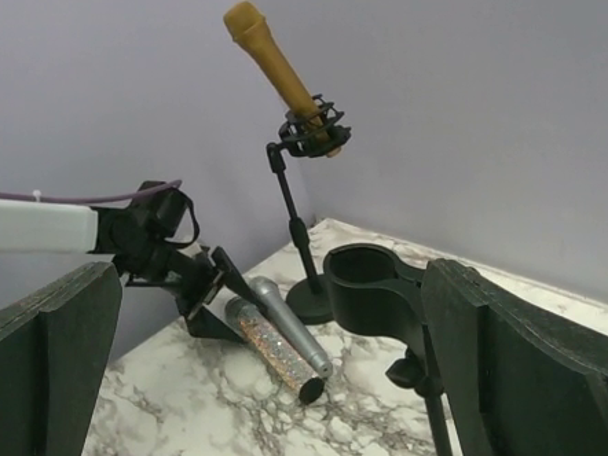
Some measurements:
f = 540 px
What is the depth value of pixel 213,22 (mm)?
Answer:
886 mm.
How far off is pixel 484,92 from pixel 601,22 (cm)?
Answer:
16.4 cm.
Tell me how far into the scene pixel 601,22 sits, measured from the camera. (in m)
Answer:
0.534 m.
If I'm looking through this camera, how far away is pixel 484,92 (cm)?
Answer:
67.7 cm.
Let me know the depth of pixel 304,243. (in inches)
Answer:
31.3 in.
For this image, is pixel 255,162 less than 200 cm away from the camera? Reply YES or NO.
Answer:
YES.
